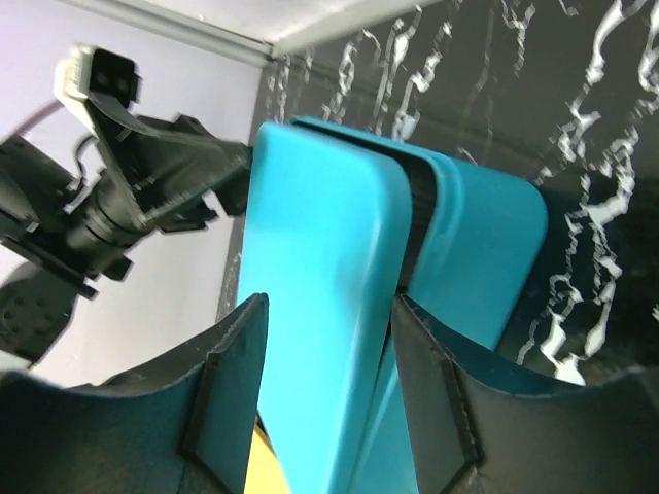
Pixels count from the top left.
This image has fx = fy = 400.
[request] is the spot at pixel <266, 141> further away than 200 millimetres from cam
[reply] Yes
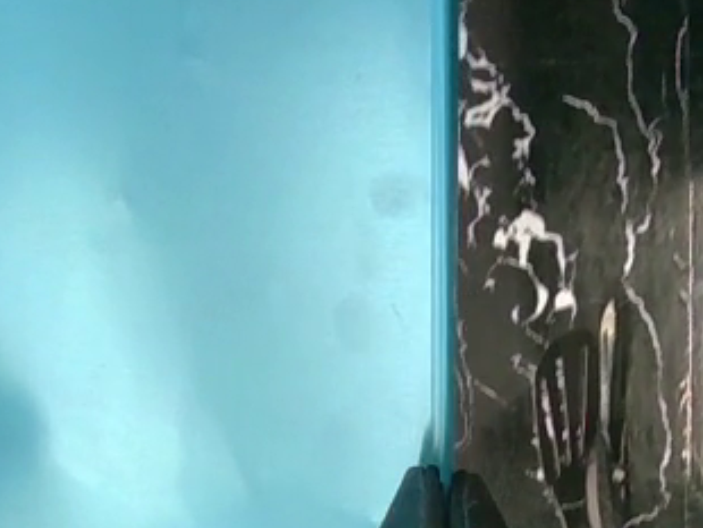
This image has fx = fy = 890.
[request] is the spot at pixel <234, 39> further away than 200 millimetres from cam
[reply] No
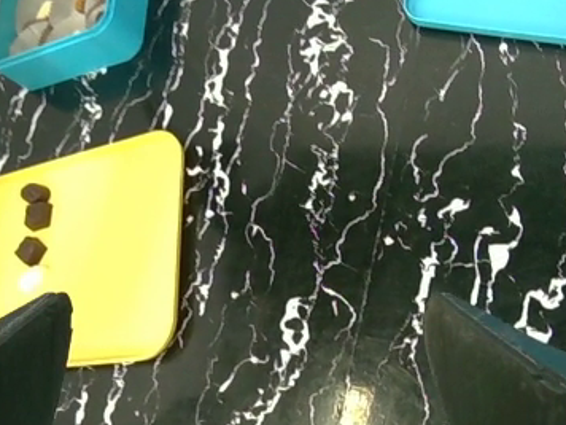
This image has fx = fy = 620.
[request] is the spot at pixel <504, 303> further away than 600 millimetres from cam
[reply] No
